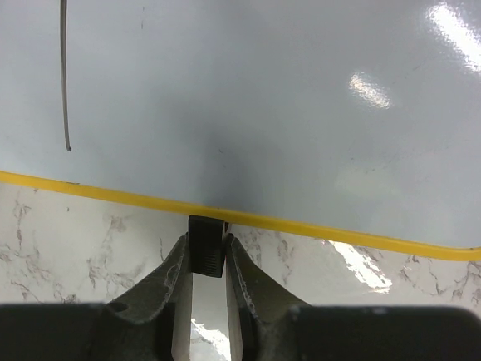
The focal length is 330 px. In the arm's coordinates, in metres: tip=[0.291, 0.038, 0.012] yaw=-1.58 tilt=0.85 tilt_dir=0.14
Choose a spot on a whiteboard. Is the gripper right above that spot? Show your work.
Whiteboard: at (319, 112)
Spot straight below the gripper: (209, 245)
Gap right in the picture ~ 0.049 m
Gap up in the picture ~ 0.059 m
Picture right, in the arm's axes = (cos(yaw), sin(yaw)) = (cos(-1.58), sin(-1.58)) = (-0.009, -1.000)
Picture up, in the arm's axes = (-sin(yaw), cos(yaw)) = (1.000, -0.009)
Move = gap right * picture right + gap up * picture up = 0.049 * (-0.009, -1.000) + 0.059 * (1.000, -0.009) = (0.059, -0.050) m
New position = tip + move = (0.291, 0.038) + (0.059, -0.050) = (0.350, -0.012) m
Length of the move = sqrt(0.059**2 + (-0.050)**2) = 0.077 m
Lined up (within 0.02 m)? 0.077 >= 0.02, so no
